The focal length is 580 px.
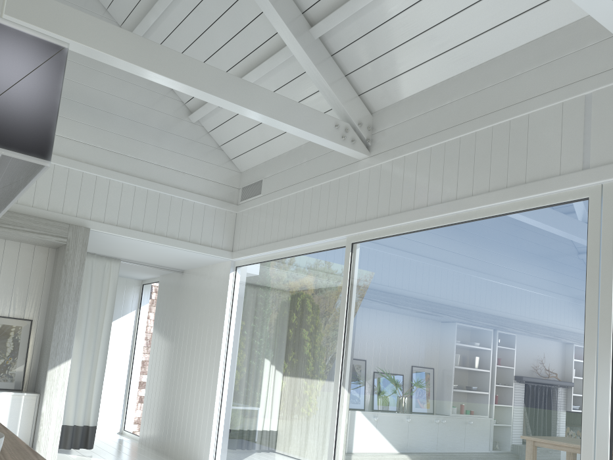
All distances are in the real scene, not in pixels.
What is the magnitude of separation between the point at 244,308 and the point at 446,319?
293cm

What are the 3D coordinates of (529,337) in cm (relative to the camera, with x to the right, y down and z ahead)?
(135, 65, 346)

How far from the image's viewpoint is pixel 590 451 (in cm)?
299

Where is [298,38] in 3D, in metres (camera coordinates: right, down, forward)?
(-0.07, -1.50, 4.77)

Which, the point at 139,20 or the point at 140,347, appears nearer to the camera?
the point at 139,20

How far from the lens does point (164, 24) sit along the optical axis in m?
5.94

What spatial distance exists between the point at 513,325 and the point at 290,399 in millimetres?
2483

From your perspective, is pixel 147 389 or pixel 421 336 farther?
pixel 147 389

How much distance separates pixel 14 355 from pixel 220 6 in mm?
3798

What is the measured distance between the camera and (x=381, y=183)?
4856 millimetres

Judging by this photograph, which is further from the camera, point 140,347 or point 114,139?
point 140,347

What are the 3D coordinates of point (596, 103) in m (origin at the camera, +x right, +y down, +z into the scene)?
(1.67, -0.72, 3.47)

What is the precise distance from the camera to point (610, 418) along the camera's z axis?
2.96 meters

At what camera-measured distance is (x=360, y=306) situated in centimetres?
477

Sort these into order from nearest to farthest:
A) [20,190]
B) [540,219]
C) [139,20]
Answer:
[20,190] → [540,219] → [139,20]

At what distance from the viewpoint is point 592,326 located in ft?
10.4

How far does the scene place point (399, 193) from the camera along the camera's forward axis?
15.3 feet

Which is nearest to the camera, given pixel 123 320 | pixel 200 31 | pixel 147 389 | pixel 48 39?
pixel 48 39

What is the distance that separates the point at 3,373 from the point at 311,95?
392 cm

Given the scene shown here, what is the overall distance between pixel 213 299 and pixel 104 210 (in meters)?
1.69

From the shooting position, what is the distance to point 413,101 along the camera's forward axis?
4.76 m

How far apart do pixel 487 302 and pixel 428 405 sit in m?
0.84

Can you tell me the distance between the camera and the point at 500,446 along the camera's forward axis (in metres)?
3.43
